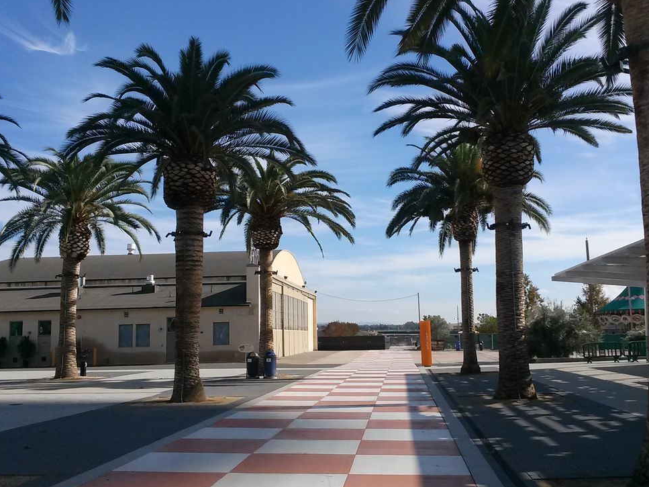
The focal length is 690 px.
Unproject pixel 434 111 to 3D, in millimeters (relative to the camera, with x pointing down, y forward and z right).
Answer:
(-3276, 16947, 2725)

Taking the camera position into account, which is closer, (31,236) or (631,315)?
(31,236)

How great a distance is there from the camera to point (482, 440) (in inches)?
415

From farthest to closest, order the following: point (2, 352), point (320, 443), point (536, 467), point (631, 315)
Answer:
point (631, 315)
point (2, 352)
point (320, 443)
point (536, 467)

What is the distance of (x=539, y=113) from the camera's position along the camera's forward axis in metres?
15.6

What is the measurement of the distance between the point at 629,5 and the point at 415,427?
7.86 m

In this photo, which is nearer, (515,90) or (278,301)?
(515,90)

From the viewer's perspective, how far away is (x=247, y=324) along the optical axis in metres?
38.8

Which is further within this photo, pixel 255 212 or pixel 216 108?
pixel 255 212

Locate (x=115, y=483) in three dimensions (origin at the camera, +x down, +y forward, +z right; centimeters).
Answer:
(275, 787, -239)

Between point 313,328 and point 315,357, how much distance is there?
49.7 feet

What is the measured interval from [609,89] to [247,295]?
2673 cm

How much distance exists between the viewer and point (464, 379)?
2230 centimetres

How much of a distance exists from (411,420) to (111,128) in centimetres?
985

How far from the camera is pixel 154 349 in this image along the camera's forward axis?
39.1 m

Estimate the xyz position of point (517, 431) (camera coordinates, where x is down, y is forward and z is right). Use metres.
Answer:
(3.03, 11.04, 3.10)

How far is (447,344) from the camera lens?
67990 millimetres

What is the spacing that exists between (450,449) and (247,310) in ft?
97.2

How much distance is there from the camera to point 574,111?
16.0 meters

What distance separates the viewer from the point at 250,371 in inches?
953

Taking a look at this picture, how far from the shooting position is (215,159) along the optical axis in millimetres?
17567

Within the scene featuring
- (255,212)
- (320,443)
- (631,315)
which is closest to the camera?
(320,443)

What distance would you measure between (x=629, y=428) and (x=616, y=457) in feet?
8.76
